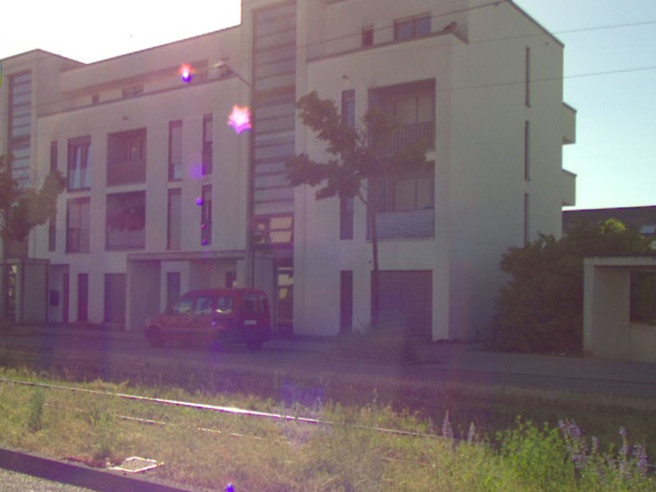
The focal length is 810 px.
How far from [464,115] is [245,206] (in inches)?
340

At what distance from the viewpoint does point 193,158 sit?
3294 centimetres

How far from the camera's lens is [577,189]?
1543 inches

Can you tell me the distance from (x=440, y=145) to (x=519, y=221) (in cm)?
686

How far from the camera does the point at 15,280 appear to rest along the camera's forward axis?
110 ft

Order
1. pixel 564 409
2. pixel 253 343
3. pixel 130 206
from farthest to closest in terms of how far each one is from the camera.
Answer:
pixel 130 206
pixel 253 343
pixel 564 409

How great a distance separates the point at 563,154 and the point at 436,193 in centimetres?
1237

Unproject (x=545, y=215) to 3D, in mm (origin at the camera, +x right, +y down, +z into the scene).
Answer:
(8787, -1177, 35323)

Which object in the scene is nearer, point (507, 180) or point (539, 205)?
point (507, 180)

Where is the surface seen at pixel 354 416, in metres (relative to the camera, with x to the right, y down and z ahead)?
(0.31, 2.01, 9.95)

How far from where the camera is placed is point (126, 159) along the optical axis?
3665cm

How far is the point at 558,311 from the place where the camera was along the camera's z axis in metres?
23.6

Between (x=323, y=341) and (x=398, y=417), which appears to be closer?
(x=398, y=417)

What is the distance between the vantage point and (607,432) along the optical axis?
9827mm

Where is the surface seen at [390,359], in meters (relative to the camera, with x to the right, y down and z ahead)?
(1.42, 2.59, 19.45)

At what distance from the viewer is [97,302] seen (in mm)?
35457

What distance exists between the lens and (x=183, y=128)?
109 ft

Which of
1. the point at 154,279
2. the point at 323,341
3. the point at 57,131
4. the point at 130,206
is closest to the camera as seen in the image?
the point at 323,341

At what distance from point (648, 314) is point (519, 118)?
34.0 ft

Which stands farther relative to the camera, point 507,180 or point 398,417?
point 507,180

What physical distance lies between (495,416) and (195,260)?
18.7 metres

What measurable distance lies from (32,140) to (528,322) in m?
25.7

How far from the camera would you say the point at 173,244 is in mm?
33376
